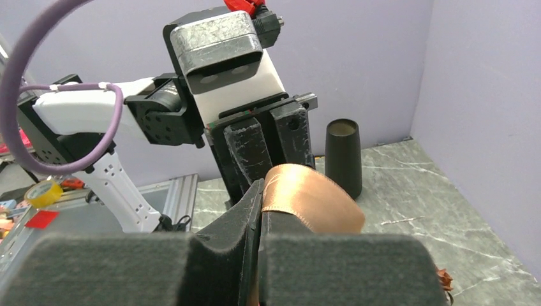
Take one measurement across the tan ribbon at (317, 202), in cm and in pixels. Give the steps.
Physical size ~ 4.6 cm
Edges: (265, 181), (364, 221)
Apparent size = sqrt((364 - 265)**2 + (221 - 181)**2) = 107 px
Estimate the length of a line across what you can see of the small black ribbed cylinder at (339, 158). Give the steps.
Physical size ~ 8.4 cm
Edges: (325, 158), (360, 158)
Apparent size = 360 - 325 = 35 px
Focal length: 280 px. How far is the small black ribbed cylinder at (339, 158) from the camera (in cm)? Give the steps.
Depth = focal length * physical size / apparent size = 280 * 8.4 / 35 = 67.2 cm
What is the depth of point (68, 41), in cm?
61.8
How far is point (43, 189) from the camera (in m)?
0.934
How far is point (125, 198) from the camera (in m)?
0.511
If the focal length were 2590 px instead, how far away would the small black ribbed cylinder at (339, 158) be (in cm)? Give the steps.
Depth = focal length * physical size / apparent size = 2590 * 8.4 / 35 = 621.6 cm
